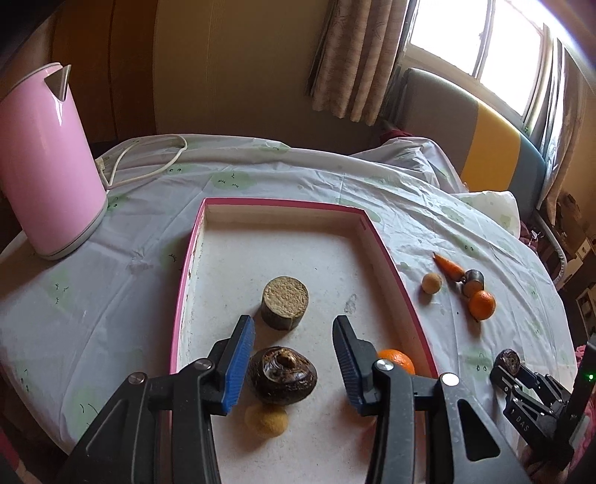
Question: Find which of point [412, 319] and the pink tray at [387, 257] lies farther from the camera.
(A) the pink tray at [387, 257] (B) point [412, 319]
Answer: A

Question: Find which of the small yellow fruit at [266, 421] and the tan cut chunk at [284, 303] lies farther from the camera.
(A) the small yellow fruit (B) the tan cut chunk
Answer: B

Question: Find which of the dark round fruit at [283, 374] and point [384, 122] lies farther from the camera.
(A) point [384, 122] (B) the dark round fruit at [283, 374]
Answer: A

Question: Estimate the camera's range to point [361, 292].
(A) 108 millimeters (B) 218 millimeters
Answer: B

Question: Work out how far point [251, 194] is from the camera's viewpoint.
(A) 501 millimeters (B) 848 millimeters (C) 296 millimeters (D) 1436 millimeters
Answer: C

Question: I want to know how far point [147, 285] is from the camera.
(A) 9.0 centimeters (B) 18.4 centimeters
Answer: B

